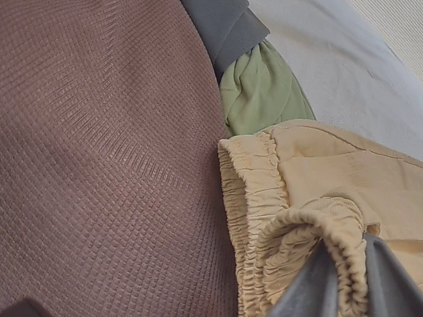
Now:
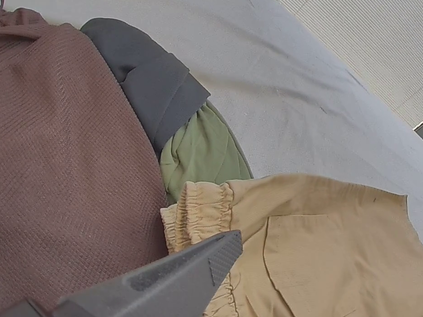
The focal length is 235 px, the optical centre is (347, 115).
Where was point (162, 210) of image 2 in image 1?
[223, 142]
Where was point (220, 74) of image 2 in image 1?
[272, 21]
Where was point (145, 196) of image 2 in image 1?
[200, 123]
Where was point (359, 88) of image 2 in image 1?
[393, 64]
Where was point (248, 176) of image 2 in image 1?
[314, 119]
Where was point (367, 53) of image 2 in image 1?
[401, 31]
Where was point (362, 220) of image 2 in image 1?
[410, 186]
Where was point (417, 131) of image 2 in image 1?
out of view
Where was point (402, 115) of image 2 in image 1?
out of view
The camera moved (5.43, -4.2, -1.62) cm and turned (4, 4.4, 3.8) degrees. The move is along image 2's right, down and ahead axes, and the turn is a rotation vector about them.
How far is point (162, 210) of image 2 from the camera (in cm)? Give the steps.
In image 1: (223, 142)
Lens distortion: too large to triangulate
Depth ~ 13.9 cm
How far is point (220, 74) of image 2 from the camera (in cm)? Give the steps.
In image 1: (272, 21)
Lens distortion: too large to triangulate
Depth ~ 32.5 cm
